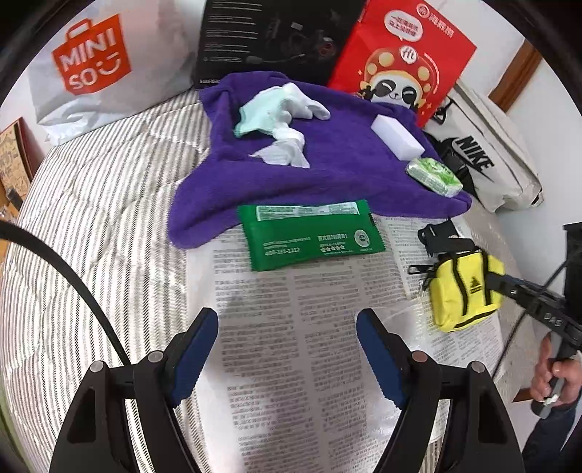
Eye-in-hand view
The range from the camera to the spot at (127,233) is 15cm.
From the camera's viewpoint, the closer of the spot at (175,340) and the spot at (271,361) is the spot at (175,340).
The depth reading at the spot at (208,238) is 16cm.
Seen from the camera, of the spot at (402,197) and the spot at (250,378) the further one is the spot at (402,197).
